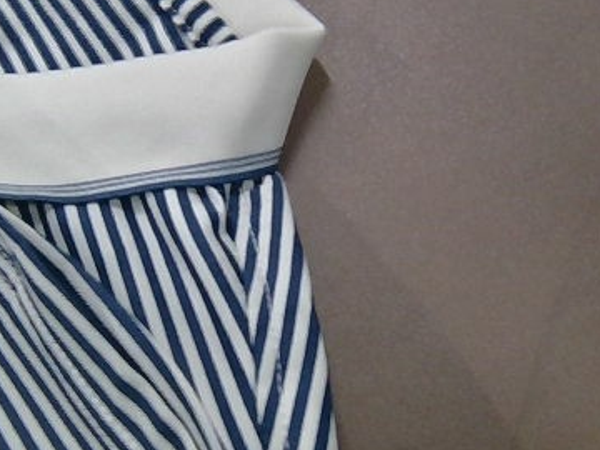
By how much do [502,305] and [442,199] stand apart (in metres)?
0.03

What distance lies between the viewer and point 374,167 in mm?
217

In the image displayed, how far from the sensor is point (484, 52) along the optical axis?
0.22m

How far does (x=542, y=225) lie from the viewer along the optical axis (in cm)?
20.7

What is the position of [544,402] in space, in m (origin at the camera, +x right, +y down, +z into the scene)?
(0.061, 0.044, 0.194)

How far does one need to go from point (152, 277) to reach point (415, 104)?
3.44 inches

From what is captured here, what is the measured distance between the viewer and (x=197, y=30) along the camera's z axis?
9.02 inches

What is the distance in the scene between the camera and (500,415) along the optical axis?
0.636 ft

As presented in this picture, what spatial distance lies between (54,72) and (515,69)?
0.13 meters

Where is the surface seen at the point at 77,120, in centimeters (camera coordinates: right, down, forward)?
(-6.4, -3.0, 22.1)

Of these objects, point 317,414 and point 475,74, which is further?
point 475,74

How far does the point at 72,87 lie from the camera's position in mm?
224

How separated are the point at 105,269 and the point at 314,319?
0.194 ft

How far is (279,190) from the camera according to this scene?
0.22 m

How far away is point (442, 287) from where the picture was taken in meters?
0.20

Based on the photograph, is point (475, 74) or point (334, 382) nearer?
point (334, 382)

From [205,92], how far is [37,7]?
6.7 cm

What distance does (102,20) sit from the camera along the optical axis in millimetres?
235

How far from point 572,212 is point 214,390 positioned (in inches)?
4.10

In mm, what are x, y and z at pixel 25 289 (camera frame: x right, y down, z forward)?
(-75, 17, 206)

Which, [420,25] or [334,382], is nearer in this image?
[334,382]
